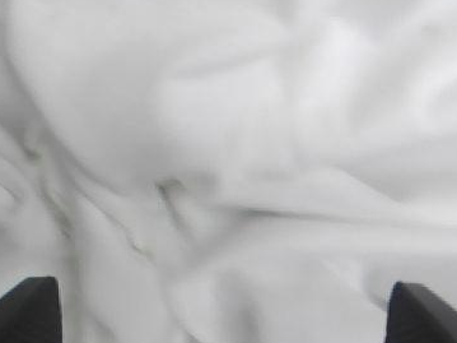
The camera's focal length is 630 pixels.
1. Please state the horizontal and vertical adjustment that aligns the gripper's axis with the fabric at (x=245, y=106). Report lengths in millimeters.
Right by 6 mm / up by 27 mm.
